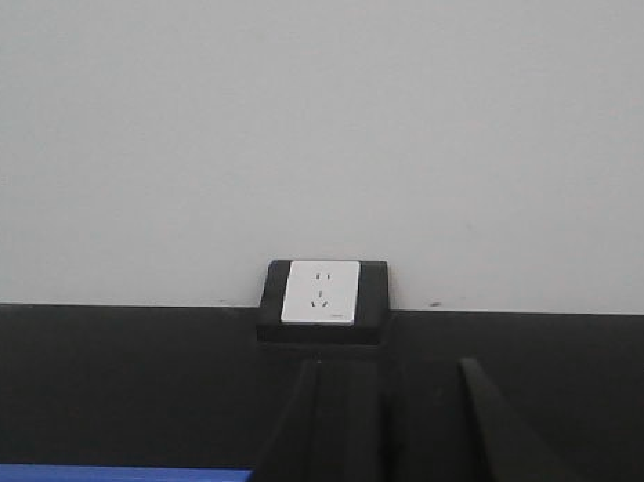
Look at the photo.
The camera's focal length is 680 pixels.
Query: Tell me how wide the white wall socket is. In m, please.
Result: 0.086 m.
Query: I want to know how far the white wall socket is from the camera. In m, please.
Result: 0.818 m.
